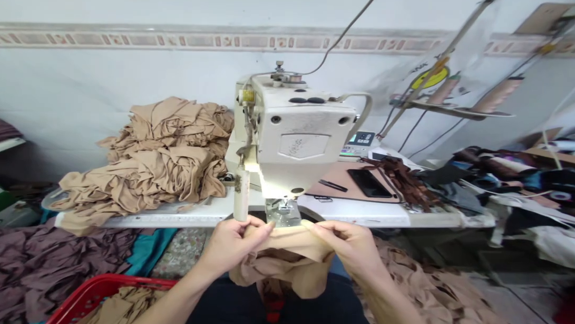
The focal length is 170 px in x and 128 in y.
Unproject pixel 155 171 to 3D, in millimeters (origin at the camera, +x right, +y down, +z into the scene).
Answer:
(-351, 31, 387)

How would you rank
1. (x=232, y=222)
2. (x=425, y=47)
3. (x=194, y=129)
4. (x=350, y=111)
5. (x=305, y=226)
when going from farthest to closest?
1. (x=425, y=47)
2. (x=194, y=129)
3. (x=305, y=226)
4. (x=232, y=222)
5. (x=350, y=111)

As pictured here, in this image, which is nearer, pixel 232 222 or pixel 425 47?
pixel 232 222

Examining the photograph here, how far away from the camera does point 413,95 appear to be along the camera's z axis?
0.743 meters

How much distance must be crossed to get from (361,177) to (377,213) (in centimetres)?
53.8

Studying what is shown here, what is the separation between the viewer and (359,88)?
0.753 meters

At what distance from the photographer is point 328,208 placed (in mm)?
514

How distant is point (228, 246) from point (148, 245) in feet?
3.768

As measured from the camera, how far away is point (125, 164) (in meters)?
0.416

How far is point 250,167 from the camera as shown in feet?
0.728

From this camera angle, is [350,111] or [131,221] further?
[131,221]

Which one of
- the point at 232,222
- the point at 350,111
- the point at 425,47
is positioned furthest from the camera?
the point at 425,47

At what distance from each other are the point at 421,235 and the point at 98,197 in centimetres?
172.0

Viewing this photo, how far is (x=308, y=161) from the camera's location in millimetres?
191

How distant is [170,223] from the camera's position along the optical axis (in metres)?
0.398

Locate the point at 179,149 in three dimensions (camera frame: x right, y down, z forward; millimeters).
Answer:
(-359, -55, 498)

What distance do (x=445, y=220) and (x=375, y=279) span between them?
1.420 feet

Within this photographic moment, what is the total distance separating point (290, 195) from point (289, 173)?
2.72 inches

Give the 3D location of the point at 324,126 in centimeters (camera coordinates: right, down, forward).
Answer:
(3.2, -4.2, 16.1)

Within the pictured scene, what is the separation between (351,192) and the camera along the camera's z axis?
1.836 feet

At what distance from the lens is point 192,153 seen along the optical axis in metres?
0.497

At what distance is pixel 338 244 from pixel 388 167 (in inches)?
20.83

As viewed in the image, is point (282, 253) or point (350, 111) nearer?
point (350, 111)
